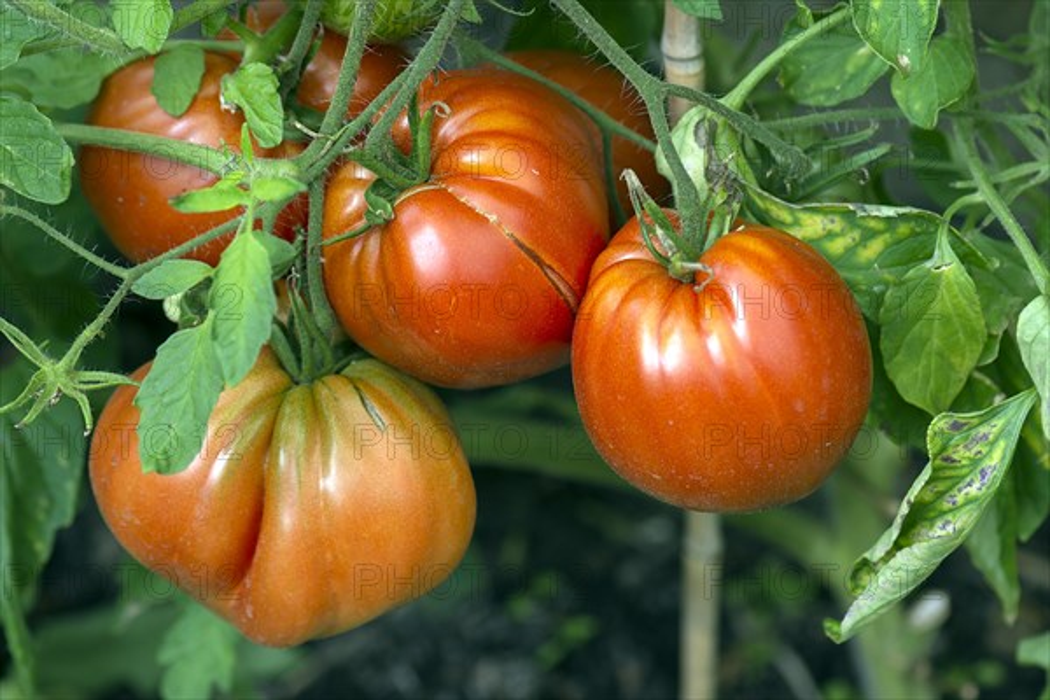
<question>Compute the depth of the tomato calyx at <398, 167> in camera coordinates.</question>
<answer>The tomato calyx at <398, 167> has a depth from the camera of 0.530 m.</answer>
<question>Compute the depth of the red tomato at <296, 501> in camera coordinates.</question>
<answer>The red tomato at <296, 501> has a depth from the camera of 0.545 m.</answer>
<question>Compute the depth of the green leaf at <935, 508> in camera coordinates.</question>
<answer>The green leaf at <935, 508> has a depth from the camera of 0.541 m.</answer>
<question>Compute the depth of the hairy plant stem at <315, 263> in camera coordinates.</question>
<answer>The hairy plant stem at <315, 263> has a depth from the camera of 0.527 m.</answer>
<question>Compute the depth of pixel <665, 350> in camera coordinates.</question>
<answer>Pixel <665, 350> has a depth from the camera of 0.509 m.</answer>
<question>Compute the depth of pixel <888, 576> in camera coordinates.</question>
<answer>Pixel <888, 576> has a depth from the camera of 0.534 m.</answer>
